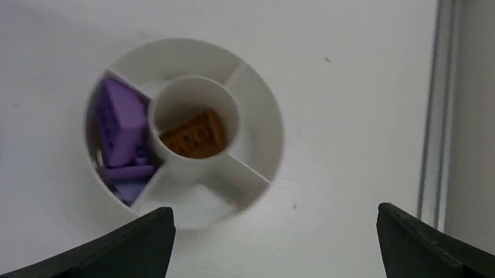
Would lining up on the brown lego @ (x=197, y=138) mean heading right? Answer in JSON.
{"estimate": false}
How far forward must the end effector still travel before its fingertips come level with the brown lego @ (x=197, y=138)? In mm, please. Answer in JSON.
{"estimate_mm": 110}
